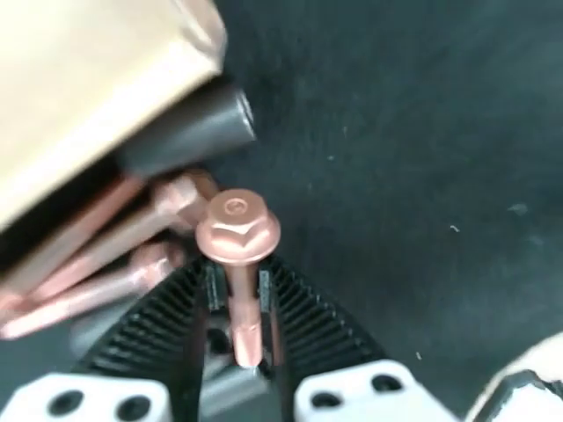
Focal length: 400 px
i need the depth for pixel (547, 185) Somewhere near 140 mm.
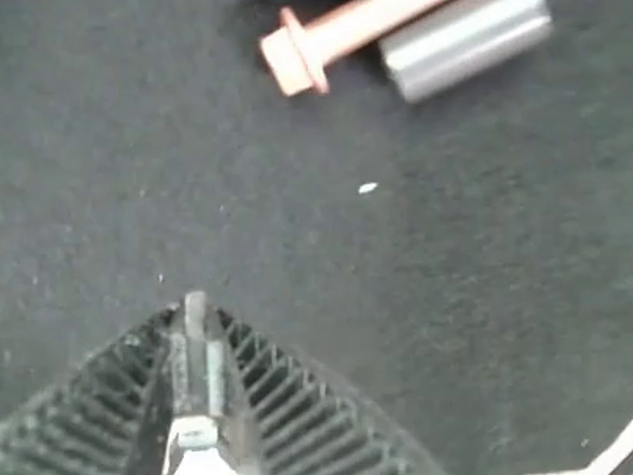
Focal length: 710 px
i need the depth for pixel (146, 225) Somewhere near 178 mm.
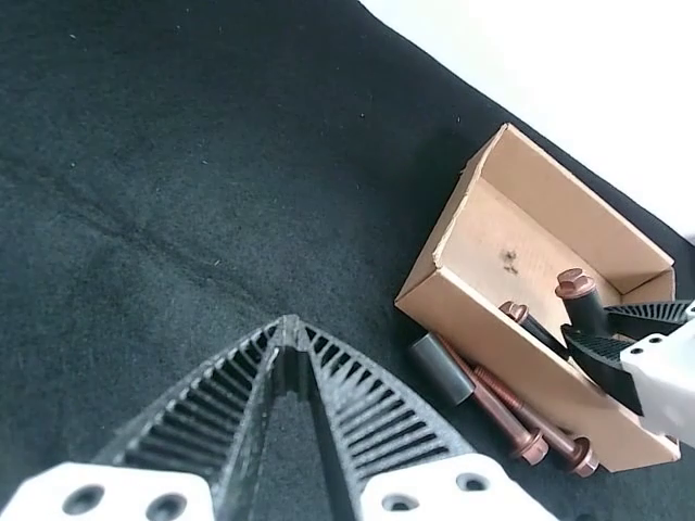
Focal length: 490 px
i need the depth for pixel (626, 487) Somewhere near 251 mm.
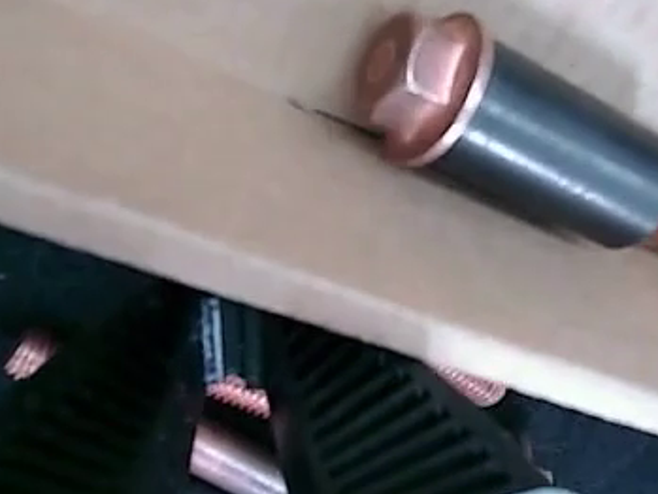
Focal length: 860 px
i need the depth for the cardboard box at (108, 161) Somewhere near 89 mm.
